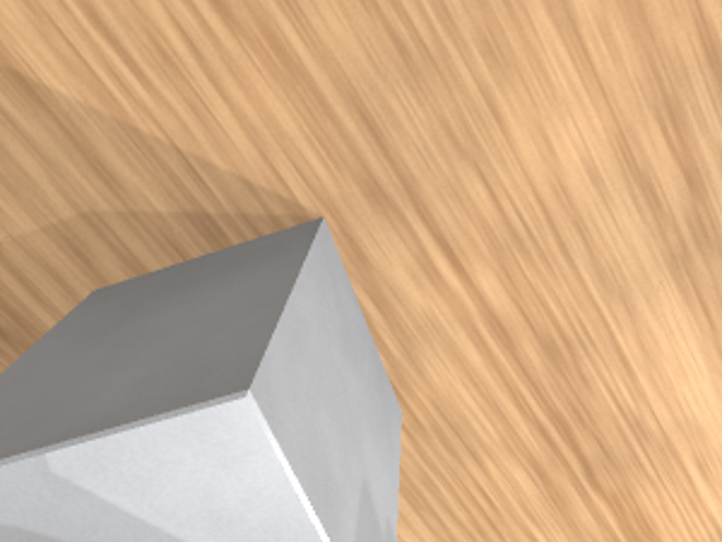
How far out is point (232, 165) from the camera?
187 mm

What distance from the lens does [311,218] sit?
0.191 m

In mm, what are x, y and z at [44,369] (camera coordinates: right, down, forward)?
(-71, 23, 149)

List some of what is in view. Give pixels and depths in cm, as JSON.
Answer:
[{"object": "box", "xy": [174, 485], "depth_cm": 11.0}]

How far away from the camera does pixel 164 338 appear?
14.0 cm

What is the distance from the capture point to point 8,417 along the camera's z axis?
0.424 feet

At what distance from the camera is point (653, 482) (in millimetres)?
216

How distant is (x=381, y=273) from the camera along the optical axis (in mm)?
195

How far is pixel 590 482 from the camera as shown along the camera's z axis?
0.218 metres

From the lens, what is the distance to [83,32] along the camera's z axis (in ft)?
0.586

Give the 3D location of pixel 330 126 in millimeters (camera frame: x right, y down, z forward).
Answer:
(-8, -38, 181)
